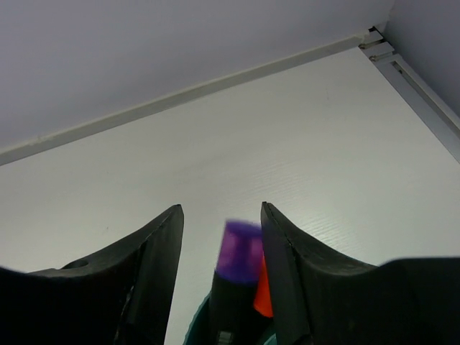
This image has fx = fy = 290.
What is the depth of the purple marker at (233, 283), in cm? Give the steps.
Real size: about 2.5 cm
Endpoints: (212, 280), (255, 288)
Size in the image = sqrt((255 - 212)^2 + (288 - 280)^2) = 44 px
Distance from the camera = focal length * real size / size in the image = 290 * 2.5 / 44 = 16.5 cm
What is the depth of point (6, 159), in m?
0.401
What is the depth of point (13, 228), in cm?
33.2
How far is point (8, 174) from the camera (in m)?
0.376
